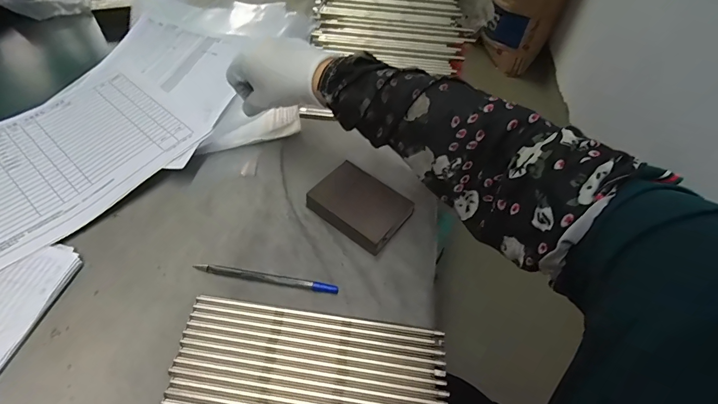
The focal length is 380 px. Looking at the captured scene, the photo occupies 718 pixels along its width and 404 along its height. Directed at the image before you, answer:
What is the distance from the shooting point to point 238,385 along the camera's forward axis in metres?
0.312

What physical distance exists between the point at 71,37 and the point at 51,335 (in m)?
0.612

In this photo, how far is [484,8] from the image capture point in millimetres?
757

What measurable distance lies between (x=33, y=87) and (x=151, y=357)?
66.5cm

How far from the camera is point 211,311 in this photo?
0.348 meters

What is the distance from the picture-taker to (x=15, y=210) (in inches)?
15.89

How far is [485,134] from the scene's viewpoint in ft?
0.958

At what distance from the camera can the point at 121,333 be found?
336 mm

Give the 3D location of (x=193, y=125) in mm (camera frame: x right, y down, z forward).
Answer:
(-199, -92, 463)

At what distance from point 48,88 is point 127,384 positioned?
67.2cm

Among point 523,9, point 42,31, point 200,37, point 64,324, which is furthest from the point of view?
point 523,9

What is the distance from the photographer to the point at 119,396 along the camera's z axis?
1.002 ft

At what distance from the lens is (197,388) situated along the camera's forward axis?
1.016 feet

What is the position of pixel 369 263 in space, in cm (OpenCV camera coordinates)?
(1.1, 6.2, 39.2)

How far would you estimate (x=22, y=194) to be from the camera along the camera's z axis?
1.361 ft

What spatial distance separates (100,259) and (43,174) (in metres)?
0.141

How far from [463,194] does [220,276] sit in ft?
0.793

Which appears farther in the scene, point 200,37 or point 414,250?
point 200,37

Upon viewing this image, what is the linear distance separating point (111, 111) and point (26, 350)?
291 millimetres

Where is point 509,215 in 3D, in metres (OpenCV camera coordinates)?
(0.110, 0.010, 0.281)

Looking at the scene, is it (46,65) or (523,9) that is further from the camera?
(523,9)

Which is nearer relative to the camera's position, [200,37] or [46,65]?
[200,37]

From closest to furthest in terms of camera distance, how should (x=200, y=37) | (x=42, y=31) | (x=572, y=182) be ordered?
1. (x=572, y=182)
2. (x=200, y=37)
3. (x=42, y=31)
